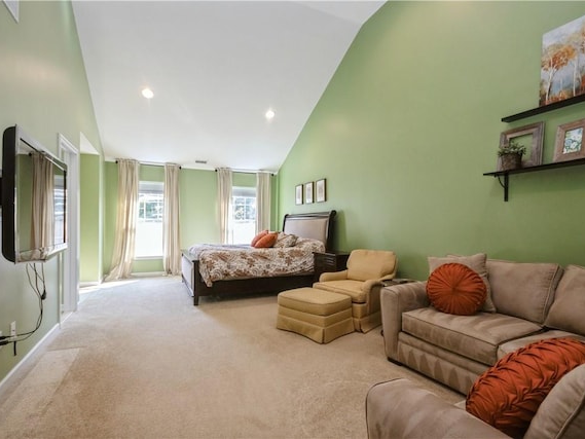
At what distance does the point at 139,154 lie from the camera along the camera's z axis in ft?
19.0

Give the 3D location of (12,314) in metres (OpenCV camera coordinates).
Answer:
(-2.07, 0.70, 2.06)

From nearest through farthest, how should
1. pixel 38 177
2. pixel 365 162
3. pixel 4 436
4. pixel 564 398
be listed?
pixel 564 398, pixel 4 436, pixel 38 177, pixel 365 162

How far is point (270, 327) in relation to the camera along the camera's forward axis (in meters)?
3.11

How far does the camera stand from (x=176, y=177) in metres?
6.20

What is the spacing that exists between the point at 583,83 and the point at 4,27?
4.04 m

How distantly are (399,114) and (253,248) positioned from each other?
292 centimetres

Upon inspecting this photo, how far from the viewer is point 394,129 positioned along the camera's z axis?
3.60 m

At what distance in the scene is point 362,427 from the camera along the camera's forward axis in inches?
63.3

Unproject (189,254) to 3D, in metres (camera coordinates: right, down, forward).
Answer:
(-1.68, 0.57, 4.62)

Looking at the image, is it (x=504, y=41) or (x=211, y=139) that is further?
(x=211, y=139)

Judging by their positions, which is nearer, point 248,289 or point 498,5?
point 498,5

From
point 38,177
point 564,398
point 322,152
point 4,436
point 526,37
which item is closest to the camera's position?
point 564,398

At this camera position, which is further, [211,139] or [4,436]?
[211,139]

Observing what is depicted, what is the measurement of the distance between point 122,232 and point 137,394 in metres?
4.65

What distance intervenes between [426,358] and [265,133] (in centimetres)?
476

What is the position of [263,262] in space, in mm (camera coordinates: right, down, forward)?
(-435, 642, 4241)

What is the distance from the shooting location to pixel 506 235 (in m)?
2.53

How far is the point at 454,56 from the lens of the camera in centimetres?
289

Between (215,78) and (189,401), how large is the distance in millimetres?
4236

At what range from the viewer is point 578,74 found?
6.83ft

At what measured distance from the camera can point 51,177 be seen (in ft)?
7.20

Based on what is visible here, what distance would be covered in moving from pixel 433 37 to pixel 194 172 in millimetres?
5133
